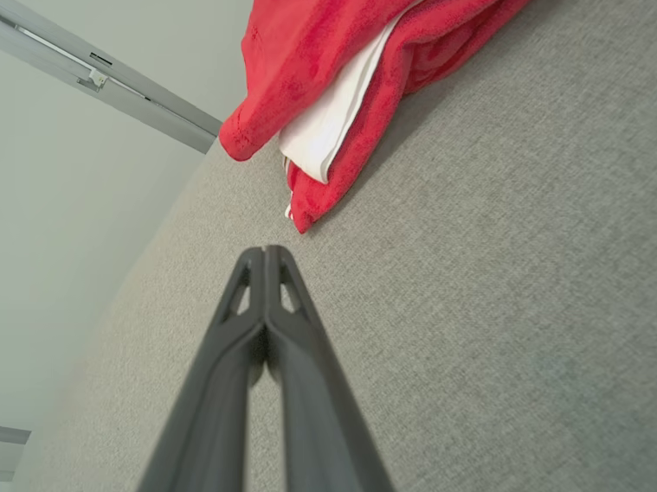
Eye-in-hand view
Depth of the spot at pixel (x=404, y=409) from the viewer? 17.4 cm
Say the depth of the spot at pixel (x=324, y=105). 20.8 cm
Is it the case that the spot at pixel (x=387, y=205) lies farther from the camera than the spot at pixel (x=248, y=204)? no
